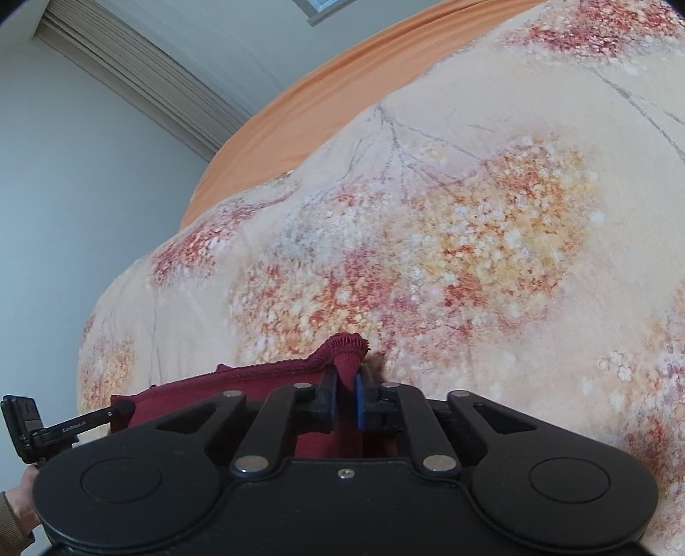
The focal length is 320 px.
What is the depth value of the point at x=138, y=141?
[A] 3.18 metres
[B] 1.71 metres
[C] 5.92 metres
[D] 0.92 metres
-> [B] 1.71 metres
Determine the distance from the point at x=540, y=101 to the point at x=496, y=165.
[A] 0.07 metres
[B] 0.04 metres
-> [A] 0.07 metres
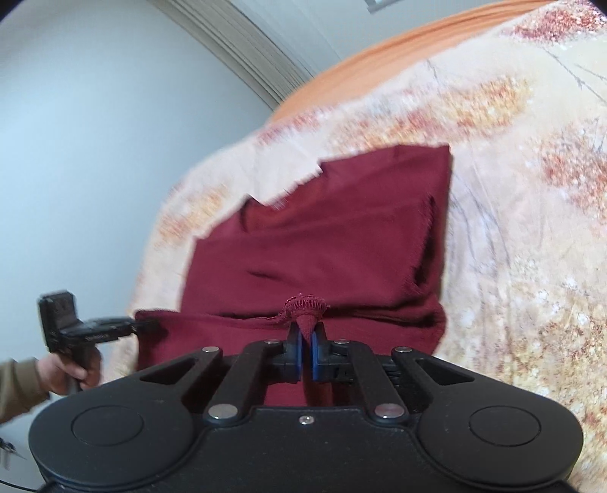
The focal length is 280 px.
What is the depth value of the point at x=129, y=148?
[A] 1.43 metres
[B] 5.77 metres
[C] 0.71 metres
[D] 2.87 metres
-> [A] 1.43 metres
Determine the distance from the point at x=442, y=330 to the point at x=155, y=174.
[A] 2.79 metres
[B] 1.86 metres
-> [B] 1.86 metres
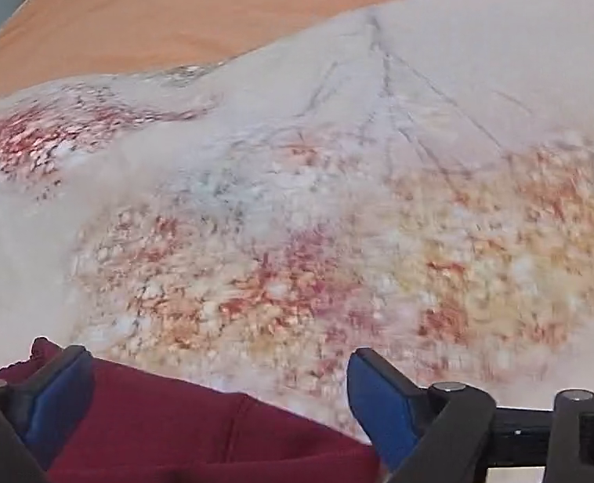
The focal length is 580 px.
What is the depth value of the point at x=419, y=169?
[A] 0.63 metres
[B] 0.43 metres
[C] 0.29 metres
[D] 0.93 metres
-> [C] 0.29 metres
Determine the distance from the point at x=35, y=74 to the point at x=419, y=169.
[A] 0.73 metres
[B] 1.59 metres
-> [A] 0.73 metres
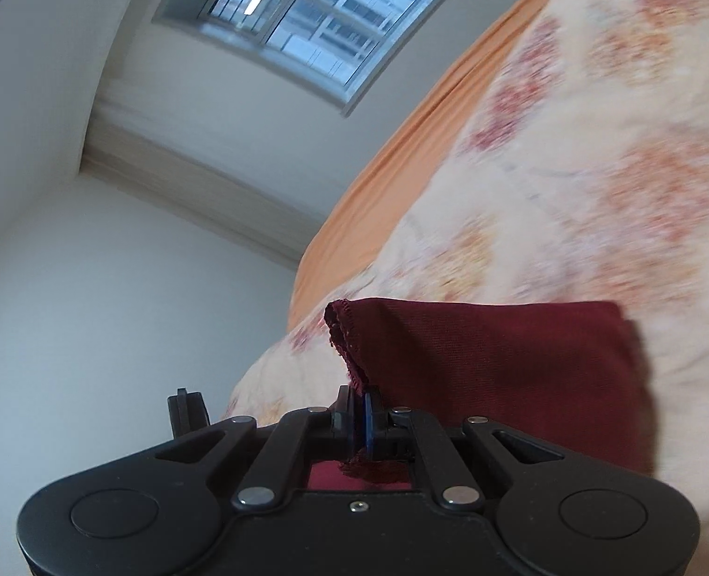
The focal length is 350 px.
What is the depth value of the point at x=189, y=257?
[A] 1.31 metres
[B] 2.38 metres
[C] 4.32 metres
-> [B] 2.38 metres
Determine the distance from the point at x=282, y=254 to the point at x=132, y=372.
[A] 0.40 metres
[B] 1.62 metres
[C] 1.02 metres
[D] 0.64 metres
-> [B] 1.62 metres
